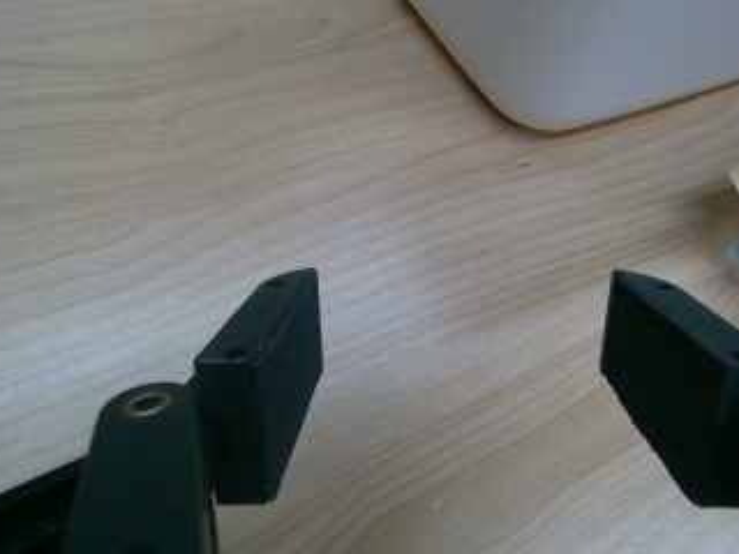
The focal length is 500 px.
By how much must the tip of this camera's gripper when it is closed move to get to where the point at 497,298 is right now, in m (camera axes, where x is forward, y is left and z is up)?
(0.072, -0.028, -0.001)

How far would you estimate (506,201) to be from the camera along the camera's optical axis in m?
0.208

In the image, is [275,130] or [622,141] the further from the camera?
[622,141]

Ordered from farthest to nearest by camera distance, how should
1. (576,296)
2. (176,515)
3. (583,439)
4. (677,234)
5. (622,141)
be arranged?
(622,141), (677,234), (576,296), (583,439), (176,515)

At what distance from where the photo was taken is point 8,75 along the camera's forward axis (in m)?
0.205

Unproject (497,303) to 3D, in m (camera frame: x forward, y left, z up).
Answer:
(0.184, -0.048, -0.010)

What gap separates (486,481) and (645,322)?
9.0 cm

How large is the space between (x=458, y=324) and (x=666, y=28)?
0.140m

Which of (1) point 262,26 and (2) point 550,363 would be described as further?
(1) point 262,26

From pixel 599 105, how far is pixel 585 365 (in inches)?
4.58

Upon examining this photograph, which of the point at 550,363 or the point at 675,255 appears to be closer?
the point at 550,363

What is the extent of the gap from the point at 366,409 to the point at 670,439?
0.098 meters

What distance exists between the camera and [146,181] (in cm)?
18.9

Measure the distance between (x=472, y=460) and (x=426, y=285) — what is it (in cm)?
6.3

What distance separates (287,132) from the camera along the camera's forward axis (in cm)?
20.9

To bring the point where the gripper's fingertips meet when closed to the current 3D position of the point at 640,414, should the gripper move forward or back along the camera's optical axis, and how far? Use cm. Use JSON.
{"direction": "back", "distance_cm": 2.8}

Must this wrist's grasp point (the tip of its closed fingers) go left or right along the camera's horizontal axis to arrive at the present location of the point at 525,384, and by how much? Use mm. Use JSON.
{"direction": "right", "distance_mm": 34}

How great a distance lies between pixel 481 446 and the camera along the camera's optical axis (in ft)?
0.519

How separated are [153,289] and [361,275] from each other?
6.8cm

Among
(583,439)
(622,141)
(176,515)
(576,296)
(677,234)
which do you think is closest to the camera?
(176,515)

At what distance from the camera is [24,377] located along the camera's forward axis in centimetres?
15.3

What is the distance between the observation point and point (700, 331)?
2.87 inches

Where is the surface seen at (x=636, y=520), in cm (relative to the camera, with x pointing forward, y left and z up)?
(15.0, -8.4, -7.7)

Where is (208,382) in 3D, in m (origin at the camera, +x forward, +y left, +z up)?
(0.073, 0.022, -0.015)

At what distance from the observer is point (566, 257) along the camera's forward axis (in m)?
0.197

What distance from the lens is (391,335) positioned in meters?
0.172

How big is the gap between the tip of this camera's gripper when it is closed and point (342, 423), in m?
0.065
